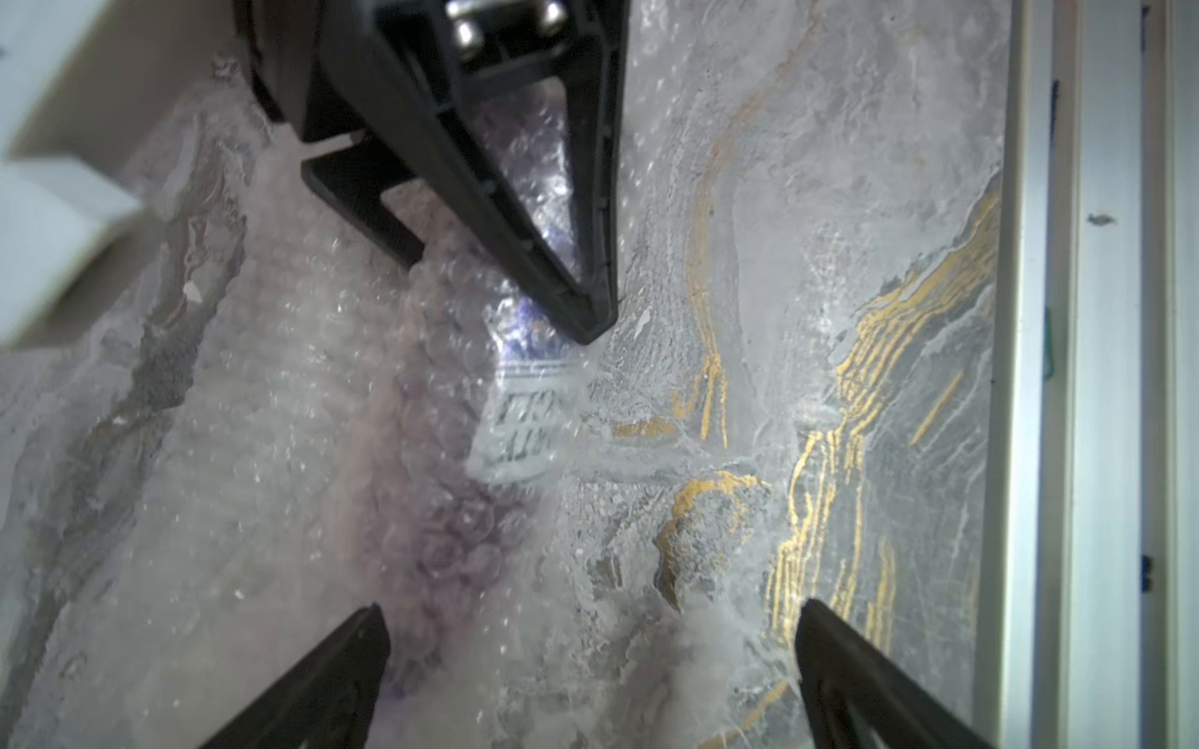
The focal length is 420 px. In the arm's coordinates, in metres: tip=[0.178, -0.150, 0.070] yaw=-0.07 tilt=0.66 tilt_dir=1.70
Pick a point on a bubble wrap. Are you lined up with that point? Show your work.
Bubble wrap: at (311, 454)
Spot straight below the gripper: (613, 560)
Offset right in the picture ≈ -0.124 m
Offset up in the picture ≈ 0.036 m
Picture right, in the arm's axes = (cos(yaw), sin(yaw)) = (cos(-0.07), sin(-0.07)) = (0.998, -0.070)
Picture up, in the arm's axes = (-sin(yaw), cos(yaw)) = (0.070, 0.998)
Move = offset right · picture right + offset up · picture up = -0.124 · (0.998, -0.070) + 0.036 · (0.070, 0.998) = (-0.121, 0.045) m
Target = tip + move = (0.178, -0.150) + (-0.121, 0.045) = (0.057, -0.105) m
Length of the move = √((-0.121)² + 0.045²) = 0.129 m
Lined up (within 0.02 m)? 0.129 ≥ 0.02, so no
